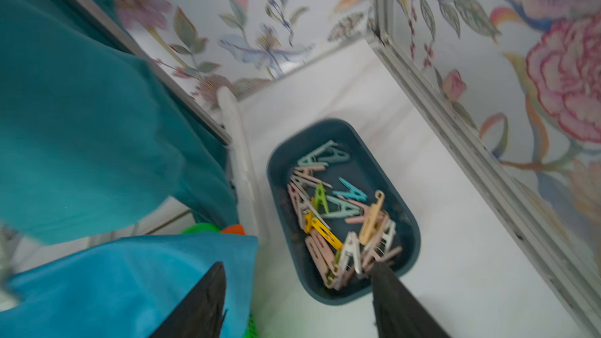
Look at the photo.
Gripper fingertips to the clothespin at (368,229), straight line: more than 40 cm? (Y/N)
N
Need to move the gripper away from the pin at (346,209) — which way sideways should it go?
left
